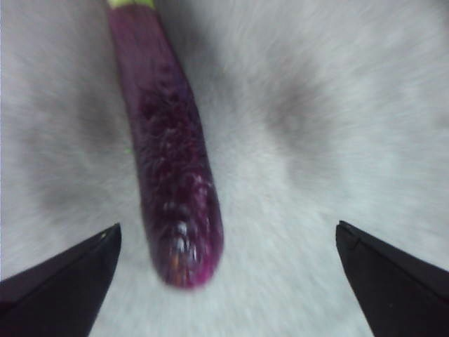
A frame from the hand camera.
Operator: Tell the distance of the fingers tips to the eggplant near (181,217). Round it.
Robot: Around 0.04 metres.
